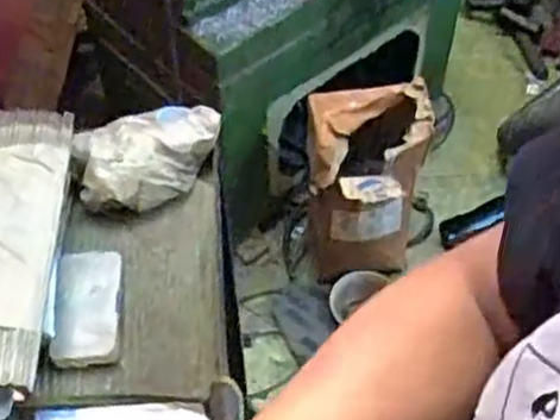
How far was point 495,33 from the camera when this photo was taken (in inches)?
80.63

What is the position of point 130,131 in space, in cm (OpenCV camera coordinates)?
(-16.8, -8.8, 94.3)

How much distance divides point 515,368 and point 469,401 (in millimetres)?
95

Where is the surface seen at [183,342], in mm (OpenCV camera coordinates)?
(-99, 137, 844)

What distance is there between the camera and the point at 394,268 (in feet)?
5.55

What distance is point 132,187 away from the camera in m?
0.91

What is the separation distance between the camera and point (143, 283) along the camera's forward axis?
88.9 cm

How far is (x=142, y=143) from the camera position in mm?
930

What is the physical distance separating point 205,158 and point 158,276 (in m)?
0.15

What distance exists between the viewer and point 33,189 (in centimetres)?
88.4

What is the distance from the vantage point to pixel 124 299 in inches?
34.25

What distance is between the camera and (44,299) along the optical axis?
0.82 m

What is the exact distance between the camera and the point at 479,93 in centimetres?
196.5

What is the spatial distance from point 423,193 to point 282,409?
4.917 feet

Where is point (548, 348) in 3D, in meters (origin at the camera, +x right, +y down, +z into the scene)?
(0.104, 0.053, 0.309)
